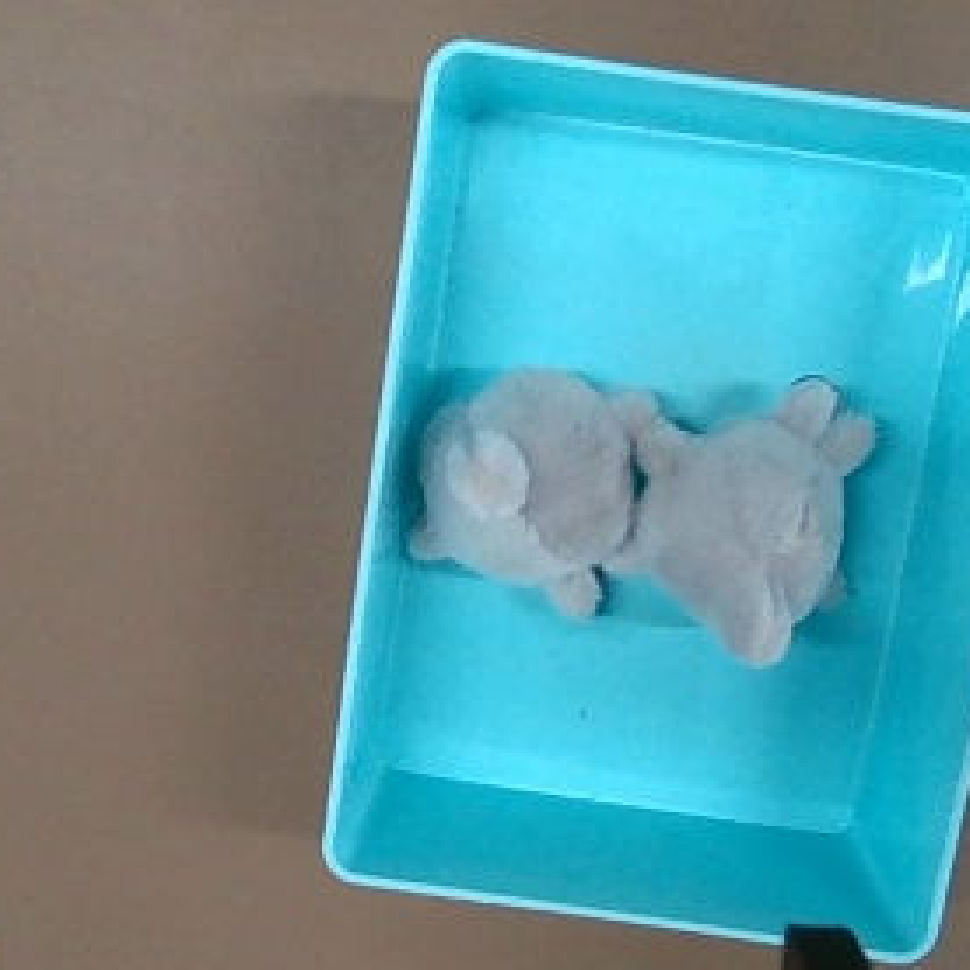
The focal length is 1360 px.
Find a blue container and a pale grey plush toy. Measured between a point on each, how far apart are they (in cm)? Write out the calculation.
Blue container: at (691, 239), depth ≈ 58.8 cm
Pale grey plush toy: at (740, 513), depth ≈ 53.5 cm
Gap in the image plane ≈ 11.8 cm
Depth gap = 58.8 - 53.5 = 5.3 cm
Total distance = √(gap in the image plane² + depth gap²) = √(11.8² + 5.3²) = 12.9 cm
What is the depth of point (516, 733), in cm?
62.4
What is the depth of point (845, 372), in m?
0.59
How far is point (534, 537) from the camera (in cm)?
54.5
